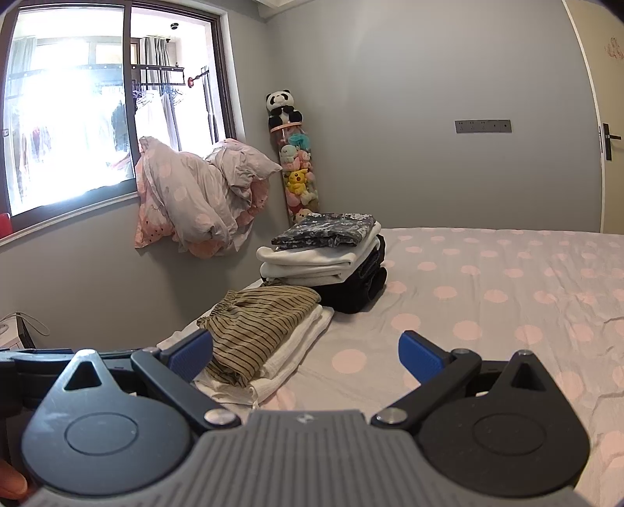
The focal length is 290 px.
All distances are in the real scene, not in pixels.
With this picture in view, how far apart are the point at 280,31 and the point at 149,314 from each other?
248.4cm

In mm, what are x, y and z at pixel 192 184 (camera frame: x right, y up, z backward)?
(-557, 380, -1320)

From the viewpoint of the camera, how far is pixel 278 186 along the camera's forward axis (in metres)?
2.27

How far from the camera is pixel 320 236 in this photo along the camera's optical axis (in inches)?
27.03

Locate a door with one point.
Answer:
(612, 137)

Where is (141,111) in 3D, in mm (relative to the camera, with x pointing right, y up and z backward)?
(-1407, 1285, -1962)

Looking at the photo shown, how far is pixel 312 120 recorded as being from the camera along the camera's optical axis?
2.18 m

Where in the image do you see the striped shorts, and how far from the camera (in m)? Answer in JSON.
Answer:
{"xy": [257, 328], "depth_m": 0.519}

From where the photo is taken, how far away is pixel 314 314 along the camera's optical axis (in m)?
0.63

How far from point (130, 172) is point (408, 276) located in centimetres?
148.4

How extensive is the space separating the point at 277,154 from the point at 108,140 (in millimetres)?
1336

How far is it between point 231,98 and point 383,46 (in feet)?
3.98

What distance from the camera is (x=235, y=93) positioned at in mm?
1871

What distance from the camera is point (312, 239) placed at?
704 millimetres

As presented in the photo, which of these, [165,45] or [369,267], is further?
[165,45]

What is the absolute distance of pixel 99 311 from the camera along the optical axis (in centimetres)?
113.8

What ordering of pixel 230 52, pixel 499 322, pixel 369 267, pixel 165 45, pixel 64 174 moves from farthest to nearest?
pixel 165 45, pixel 230 52, pixel 64 174, pixel 369 267, pixel 499 322

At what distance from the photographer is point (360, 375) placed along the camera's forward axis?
50.8 centimetres

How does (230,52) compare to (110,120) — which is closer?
(110,120)
